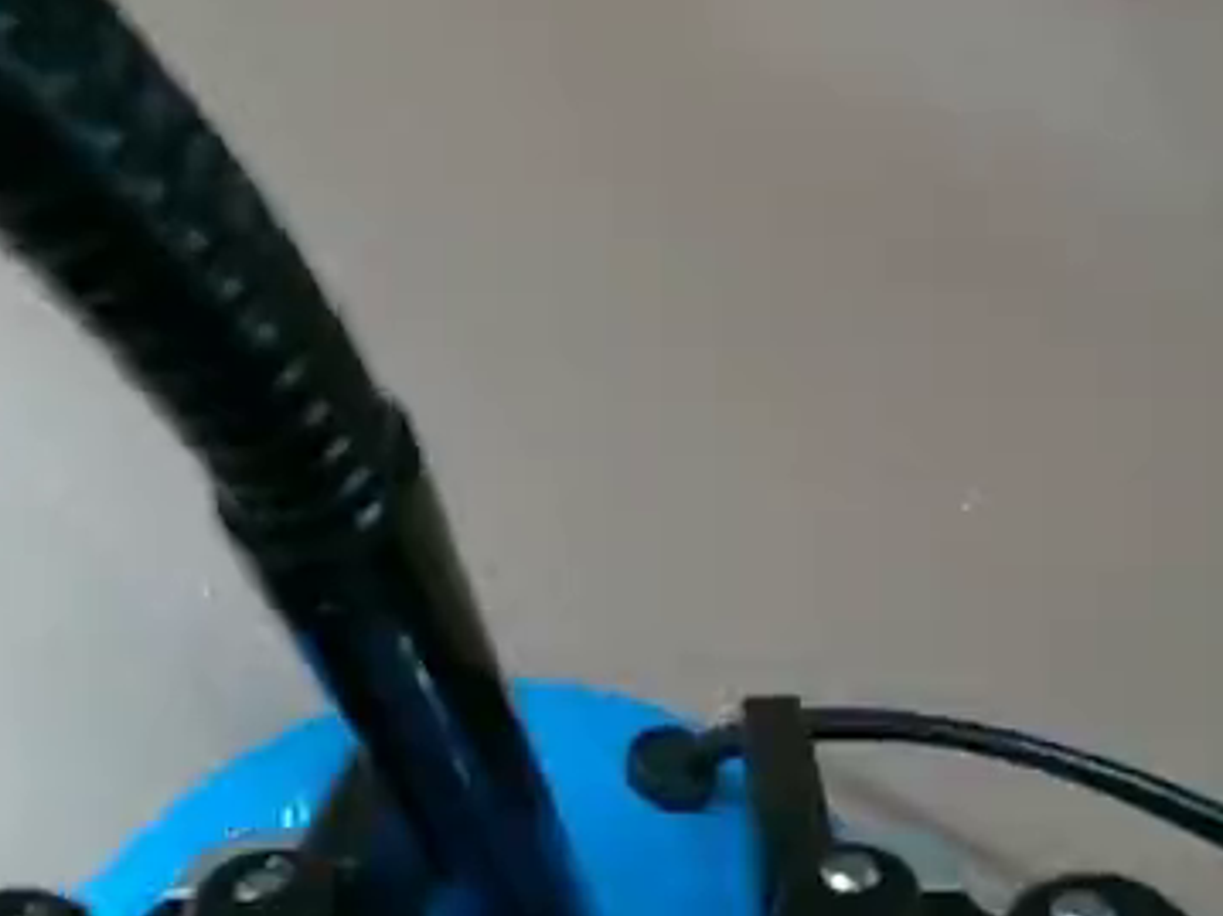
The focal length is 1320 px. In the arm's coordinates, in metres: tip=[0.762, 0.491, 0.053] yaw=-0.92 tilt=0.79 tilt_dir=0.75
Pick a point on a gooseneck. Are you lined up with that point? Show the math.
Gooseneck: pixel (90, 250)
Spot straight below the gripper: (602, 763)
Error right in the picture ~ -0.002 m
Error up in the picture ~ -0.020 m (measured in the arm's xy plane; from this camera angle, the point appears above the landing spot)
Picture right, in the arm's axes = (cos(yaw), sin(yaw)) = (cos(-0.92), sin(-0.92)) = (0.606, -0.796)
Picture up, in the arm's axes = (-sin(yaw), cos(yaw)) = (0.796, 0.606)
Move = error right * picture right + error up * picture up = -0.002 * (0.606, -0.796) + (-0.020) * (0.796, 0.606) = (-0.017, -0.011) m
Target = tip + move = (0.762, 0.491) + (-0.017, -0.011) = (0.745, 0.480) m
Distance to move = sqrt((-0.017)**2 + (-0.011)**2) = 0.02025 m
Lined up (within 0.02 m)? 0.02025 >= 0.02, so no
